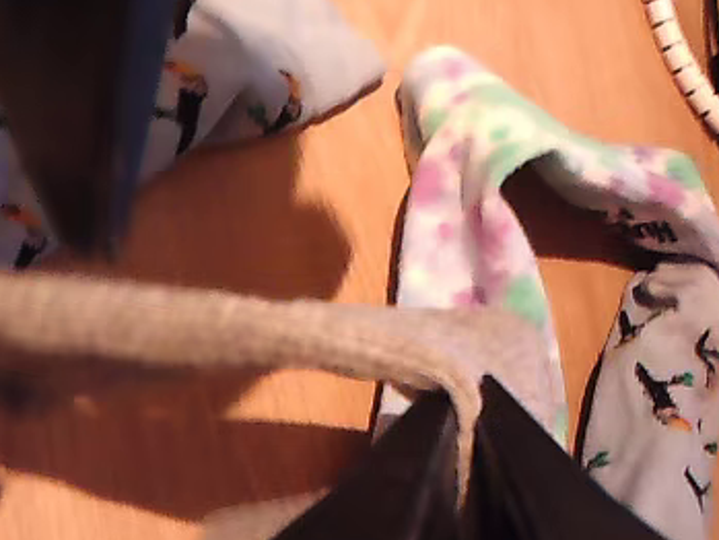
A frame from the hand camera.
Input: I need to know: is pixel (717, 312) nearer the camera than pixel (81, 299) is?
Output: no
Input: is pixel (371, 102) behind pixel (586, 15) depth-wise
Output: no
Input: Please tell me whether pixel (343, 95) or pixel (586, 510) is farther from the camera.
Output: pixel (343, 95)
Input: What depth would a depth sensor at the camera report for pixel (169, 54)? No need to be exact.
Output: 0.29 m
Input: how far between pixel (586, 510) and pixel (169, 54)
No need to be exact.
Output: 0.23 m
